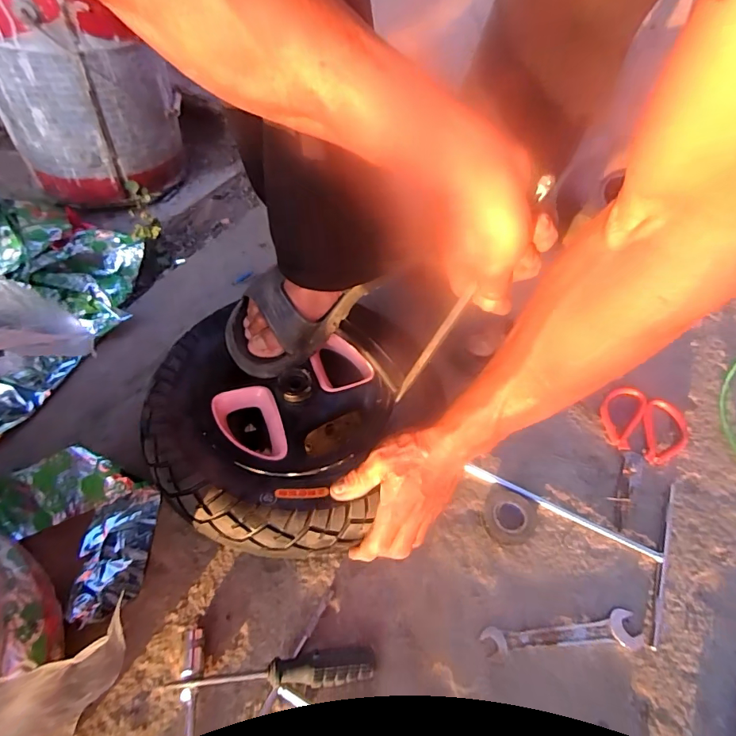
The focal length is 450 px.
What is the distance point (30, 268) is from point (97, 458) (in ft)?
1.337

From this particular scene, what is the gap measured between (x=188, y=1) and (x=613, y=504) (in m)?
0.588

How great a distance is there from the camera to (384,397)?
51.1 cm

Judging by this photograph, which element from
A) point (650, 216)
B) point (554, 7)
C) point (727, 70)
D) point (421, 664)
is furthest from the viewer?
point (421, 664)

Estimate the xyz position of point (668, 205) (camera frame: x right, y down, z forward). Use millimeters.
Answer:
(147, -79, 220)

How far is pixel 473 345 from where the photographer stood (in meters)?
0.647

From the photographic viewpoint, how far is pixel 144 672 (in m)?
0.422

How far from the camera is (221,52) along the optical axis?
24.4 centimetres

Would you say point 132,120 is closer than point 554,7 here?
No

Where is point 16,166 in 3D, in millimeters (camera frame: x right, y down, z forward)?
(-774, -444, 995)

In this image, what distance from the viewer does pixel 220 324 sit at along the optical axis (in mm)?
550

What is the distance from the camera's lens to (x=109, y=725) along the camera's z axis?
398mm

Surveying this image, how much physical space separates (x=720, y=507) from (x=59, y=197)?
110.3 centimetres

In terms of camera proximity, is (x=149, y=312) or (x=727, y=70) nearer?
(x=727, y=70)

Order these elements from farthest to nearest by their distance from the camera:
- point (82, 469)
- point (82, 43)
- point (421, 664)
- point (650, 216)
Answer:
point (82, 43)
point (82, 469)
point (421, 664)
point (650, 216)

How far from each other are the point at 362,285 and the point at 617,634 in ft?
1.509

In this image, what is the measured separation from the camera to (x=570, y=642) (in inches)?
17.45

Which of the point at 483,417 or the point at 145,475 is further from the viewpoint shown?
the point at 145,475

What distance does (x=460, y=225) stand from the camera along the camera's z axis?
0.316 metres

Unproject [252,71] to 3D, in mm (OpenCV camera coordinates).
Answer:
(-65, -166, 253)

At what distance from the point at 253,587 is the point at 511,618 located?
264 mm

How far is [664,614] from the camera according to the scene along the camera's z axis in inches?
18.23

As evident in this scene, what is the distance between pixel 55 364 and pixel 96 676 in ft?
1.495
